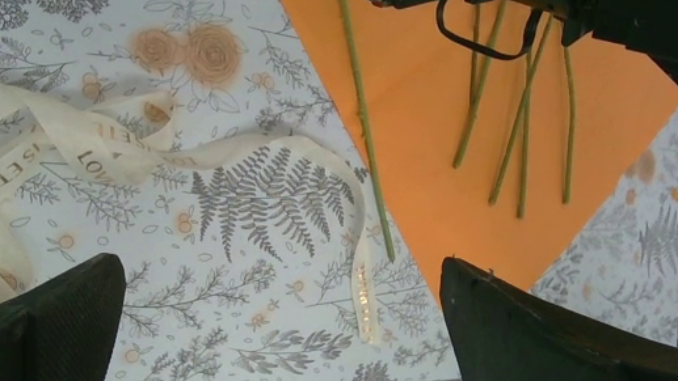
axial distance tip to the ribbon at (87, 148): 13.2 centimetres.
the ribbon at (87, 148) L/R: Left.
